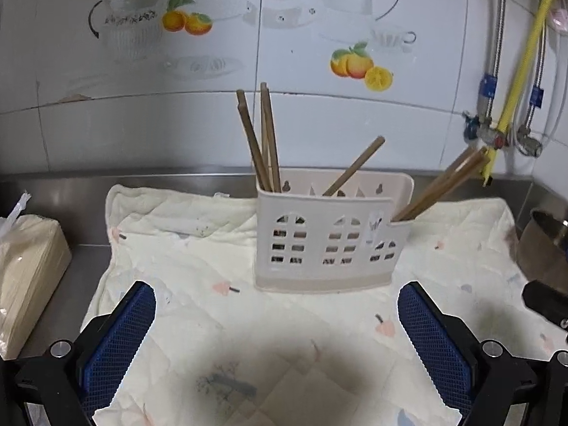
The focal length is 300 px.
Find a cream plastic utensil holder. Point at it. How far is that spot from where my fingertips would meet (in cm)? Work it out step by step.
Where the fingertips would meet: at (276, 278), depth ≈ 13.1 cm
Cream plastic utensil holder: at (316, 244), depth ≈ 33.8 cm
Ahead = object depth - fingertip depth = 33.8 - 13.1 = 20.7 cm
Right of the fingertips ≈ 4.5 cm
Down from the fingertips ≈ 1.6 cm
Distance = √(ahead² + right² + down²) = √(20.7² + 4.5² + 1.6²) = 21.2 cm
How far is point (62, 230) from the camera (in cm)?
36.7
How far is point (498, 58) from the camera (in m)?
0.354
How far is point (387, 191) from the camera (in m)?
0.380
